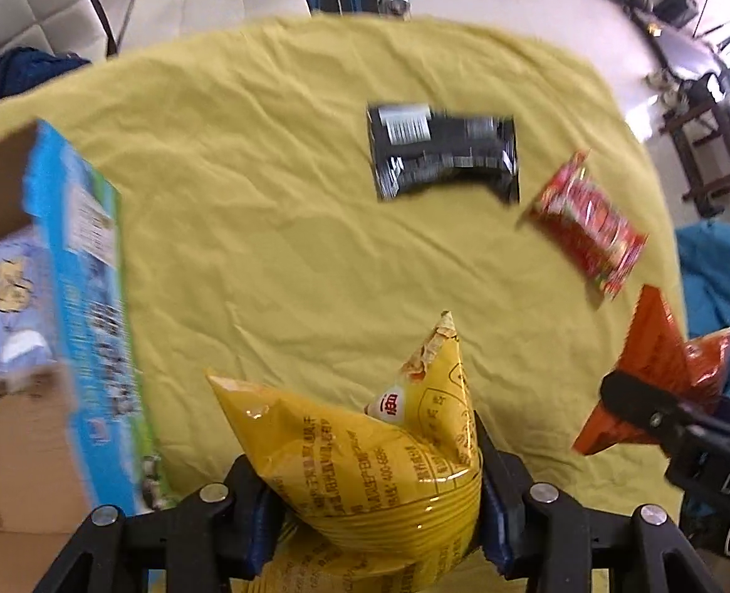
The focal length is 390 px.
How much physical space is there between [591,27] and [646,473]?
2.144 metres

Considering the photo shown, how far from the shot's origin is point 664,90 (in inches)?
53.81

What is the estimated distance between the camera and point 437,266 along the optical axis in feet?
0.878

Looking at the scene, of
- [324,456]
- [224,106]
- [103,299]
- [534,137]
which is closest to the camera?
[324,456]

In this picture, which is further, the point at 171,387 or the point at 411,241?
the point at 411,241

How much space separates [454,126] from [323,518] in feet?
0.932

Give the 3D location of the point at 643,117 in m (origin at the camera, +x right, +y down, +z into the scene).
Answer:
(1.320, -0.888, 1.342)

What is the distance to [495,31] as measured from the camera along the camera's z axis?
0.310 m

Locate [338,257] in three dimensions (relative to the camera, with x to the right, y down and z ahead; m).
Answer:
(-0.018, -0.026, 0.256)

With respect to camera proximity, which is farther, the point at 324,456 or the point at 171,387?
the point at 171,387

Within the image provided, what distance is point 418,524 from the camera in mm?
72

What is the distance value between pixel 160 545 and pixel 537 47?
0.468 metres

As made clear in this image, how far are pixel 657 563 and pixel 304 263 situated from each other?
0.785 ft

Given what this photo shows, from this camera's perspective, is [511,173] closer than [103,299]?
No

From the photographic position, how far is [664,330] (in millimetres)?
137

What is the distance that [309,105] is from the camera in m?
0.260

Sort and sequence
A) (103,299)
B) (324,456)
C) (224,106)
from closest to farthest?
1. (324,456)
2. (103,299)
3. (224,106)

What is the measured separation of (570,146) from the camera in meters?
0.299

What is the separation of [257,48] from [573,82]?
1.017 ft

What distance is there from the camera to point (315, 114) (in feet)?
0.856

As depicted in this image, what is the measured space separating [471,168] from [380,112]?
0.082m

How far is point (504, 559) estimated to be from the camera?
0.209ft

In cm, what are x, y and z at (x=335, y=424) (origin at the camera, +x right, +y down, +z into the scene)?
(-0.7, 2.9, 8.4)
